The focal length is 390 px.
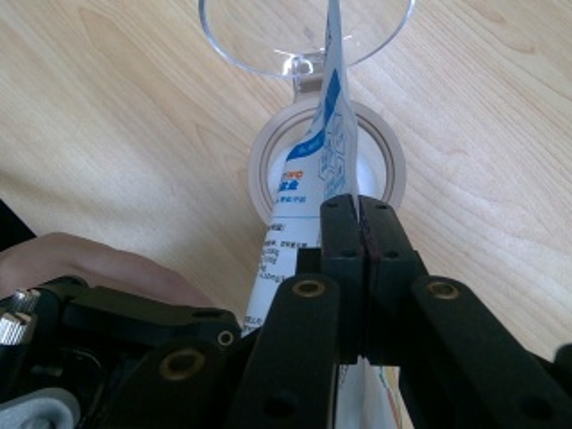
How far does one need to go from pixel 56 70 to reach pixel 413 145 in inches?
10.74

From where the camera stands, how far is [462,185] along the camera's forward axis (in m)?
0.277

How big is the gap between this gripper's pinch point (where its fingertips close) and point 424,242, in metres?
0.186

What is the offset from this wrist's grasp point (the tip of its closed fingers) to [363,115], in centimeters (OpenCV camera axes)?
(2.0, -5.6, 8.1)

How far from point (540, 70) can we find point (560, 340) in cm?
20.3

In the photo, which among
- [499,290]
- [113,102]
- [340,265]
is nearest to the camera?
[340,265]

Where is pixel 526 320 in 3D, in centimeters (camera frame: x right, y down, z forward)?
(17.6, 7.8, 26.8)

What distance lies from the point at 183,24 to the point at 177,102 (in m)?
0.061

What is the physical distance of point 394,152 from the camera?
0.190 meters

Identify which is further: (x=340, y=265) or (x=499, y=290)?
(x=499, y=290)

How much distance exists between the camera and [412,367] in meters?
0.072

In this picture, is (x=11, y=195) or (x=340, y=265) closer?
(x=340, y=265)

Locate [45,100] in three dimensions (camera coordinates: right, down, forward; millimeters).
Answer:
(-178, -84, 304)

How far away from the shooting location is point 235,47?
0.296 meters

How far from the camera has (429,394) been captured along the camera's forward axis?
65mm

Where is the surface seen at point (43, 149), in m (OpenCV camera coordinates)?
(-0.178, -0.048, 0.302)

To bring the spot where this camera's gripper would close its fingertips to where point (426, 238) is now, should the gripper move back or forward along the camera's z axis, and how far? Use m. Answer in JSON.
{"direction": "forward", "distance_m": 0.166}

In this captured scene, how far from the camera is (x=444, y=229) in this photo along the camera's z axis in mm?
276

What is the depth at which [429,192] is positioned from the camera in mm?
279

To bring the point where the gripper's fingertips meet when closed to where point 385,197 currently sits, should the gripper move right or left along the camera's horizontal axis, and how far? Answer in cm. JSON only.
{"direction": "right", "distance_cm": 3.1}

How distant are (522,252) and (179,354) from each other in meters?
0.284

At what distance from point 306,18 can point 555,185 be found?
225mm

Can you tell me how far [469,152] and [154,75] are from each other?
0.242 m

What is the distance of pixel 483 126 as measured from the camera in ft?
0.914

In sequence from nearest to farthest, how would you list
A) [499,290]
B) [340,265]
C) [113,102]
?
[340,265], [499,290], [113,102]

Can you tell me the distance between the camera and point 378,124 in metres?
0.192

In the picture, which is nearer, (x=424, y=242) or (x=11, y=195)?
(x=424, y=242)
